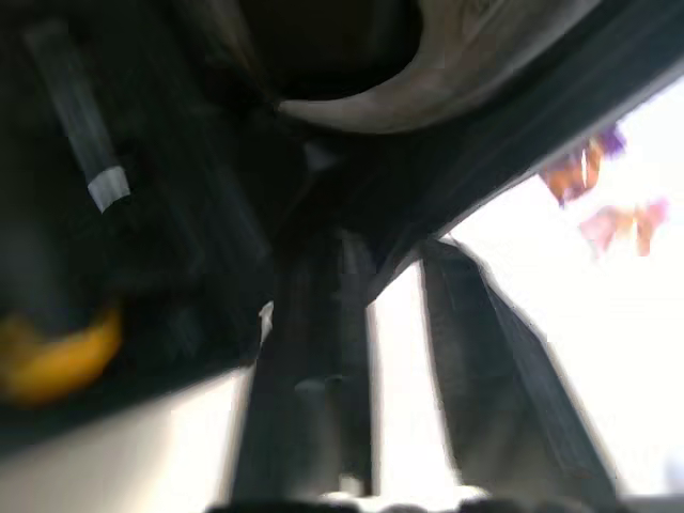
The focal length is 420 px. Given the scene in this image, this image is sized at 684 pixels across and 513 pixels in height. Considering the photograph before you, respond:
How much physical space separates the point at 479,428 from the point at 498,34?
0.08m

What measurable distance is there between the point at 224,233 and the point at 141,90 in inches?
2.06

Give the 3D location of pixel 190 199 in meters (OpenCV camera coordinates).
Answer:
(-0.047, -0.018, 0.130)

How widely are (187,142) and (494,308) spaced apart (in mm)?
107

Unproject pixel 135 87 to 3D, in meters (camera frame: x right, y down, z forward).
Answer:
(-0.064, -0.053, 0.129)

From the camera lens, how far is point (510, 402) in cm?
5.9

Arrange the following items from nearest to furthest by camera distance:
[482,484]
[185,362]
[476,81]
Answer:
[482,484] < [476,81] < [185,362]

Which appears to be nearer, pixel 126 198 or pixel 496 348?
pixel 496 348

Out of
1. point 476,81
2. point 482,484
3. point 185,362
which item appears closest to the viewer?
point 482,484

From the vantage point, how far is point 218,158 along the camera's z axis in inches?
5.19

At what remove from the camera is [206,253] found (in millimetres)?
127

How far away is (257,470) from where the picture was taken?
6.0 centimetres

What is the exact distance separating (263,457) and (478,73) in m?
0.09

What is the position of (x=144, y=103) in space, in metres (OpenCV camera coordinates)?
(-0.062, -0.049, 0.129)

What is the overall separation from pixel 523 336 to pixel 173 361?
0.292ft

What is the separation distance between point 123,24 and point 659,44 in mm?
138

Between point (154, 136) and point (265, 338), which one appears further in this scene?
point (154, 136)

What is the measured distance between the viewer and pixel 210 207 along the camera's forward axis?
0.425 ft

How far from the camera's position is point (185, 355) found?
11.5 cm

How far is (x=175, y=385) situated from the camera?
109 mm

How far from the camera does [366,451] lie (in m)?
0.06

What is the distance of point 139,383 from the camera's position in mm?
107
